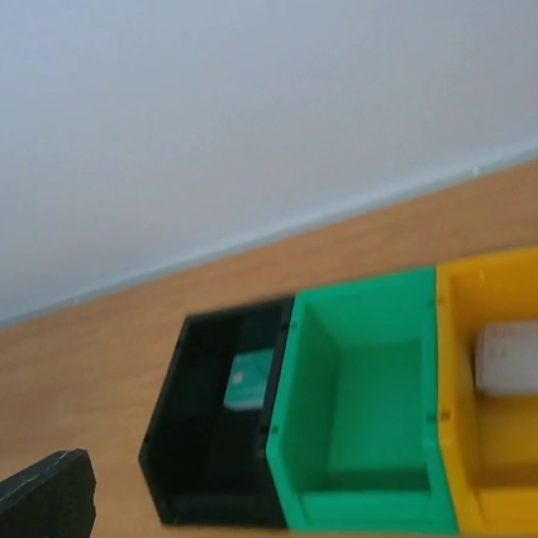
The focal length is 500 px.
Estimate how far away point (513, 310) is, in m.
0.377
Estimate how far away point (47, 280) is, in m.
0.757
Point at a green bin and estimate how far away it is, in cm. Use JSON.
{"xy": [360, 419], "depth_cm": 41.3}
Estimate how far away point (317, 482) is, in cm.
38.0
